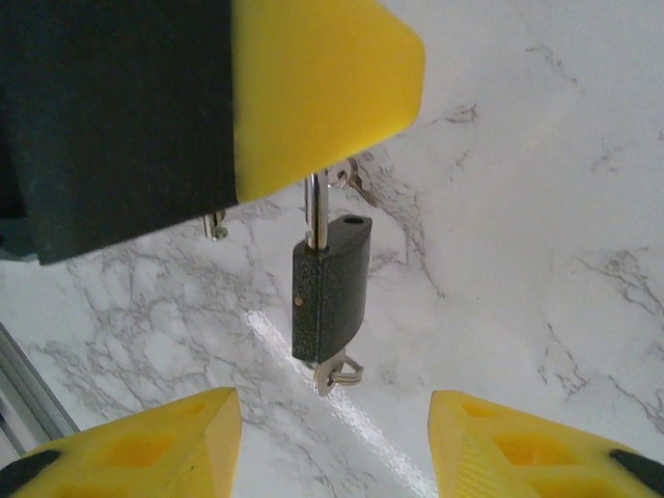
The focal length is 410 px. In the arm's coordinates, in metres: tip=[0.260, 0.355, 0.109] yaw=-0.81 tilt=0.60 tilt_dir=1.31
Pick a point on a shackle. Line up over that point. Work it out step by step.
Shackle: at (312, 213)
Spot straight below the gripper: (407, 347)
Offset right in the image ≈ 0.000 m
Offset up in the image ≈ 0.043 m
Image right, in the arm's axes = (cos(yaw), sin(yaw)) = (cos(-0.81), sin(-0.81)) = (0.689, -0.724)
Image up, in the arm's axes = (-sin(yaw), cos(yaw)) = (0.724, 0.689)
Move = offset right · image right + offset up · image up = 0.000 · (0.689, -0.724) + 0.043 · (0.724, 0.689) = (0.031, 0.030) m
Target = tip + move = (0.260, 0.355) + (0.031, 0.030) = (0.291, 0.385) m
Length of the move = √(0.031² + 0.030²) = 0.043 m
Already lined up (within 0.02 m)? 0.043 ≥ 0.02, so no
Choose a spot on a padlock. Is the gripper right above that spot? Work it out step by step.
Padlock: at (330, 296)
Spot straight below the gripper: (407, 347)
Offset right in the image ≈ 0.001 m
Offset up in the image ≈ 0.027 m
Image right, in the arm's axes = (cos(yaw), sin(yaw)) = (cos(-0.81), sin(-0.81)) = (0.689, -0.724)
Image up, in the arm's axes = (-sin(yaw), cos(yaw)) = (0.724, 0.689)
Move = offset right · image right + offset up · image up = 0.001 · (0.689, -0.724) + 0.027 · (0.724, 0.689) = (0.020, 0.018) m
Target = tip + move = (0.260, 0.355) + (0.020, 0.018) = (0.280, 0.373) m
Length of the move = √(0.020² + 0.018²) = 0.027 m
Lined up (within 0.02 m)? 0.027 ≥ 0.02, so no
